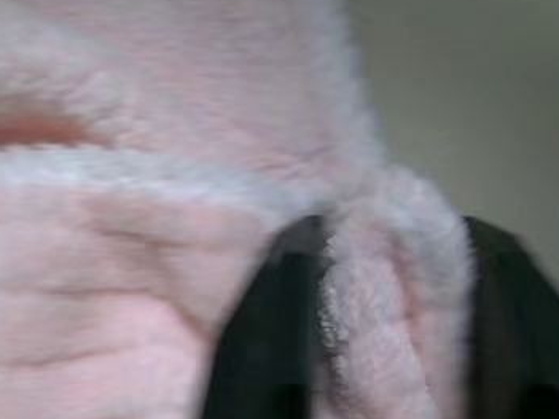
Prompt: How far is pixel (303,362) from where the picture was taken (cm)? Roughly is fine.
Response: 9 cm

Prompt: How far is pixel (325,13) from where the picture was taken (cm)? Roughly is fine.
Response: 13 cm

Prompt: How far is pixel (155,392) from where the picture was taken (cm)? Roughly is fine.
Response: 11 cm

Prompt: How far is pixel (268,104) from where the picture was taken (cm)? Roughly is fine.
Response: 12 cm

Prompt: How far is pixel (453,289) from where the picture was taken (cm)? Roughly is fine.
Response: 10 cm

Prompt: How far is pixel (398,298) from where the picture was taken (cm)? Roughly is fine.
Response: 11 cm

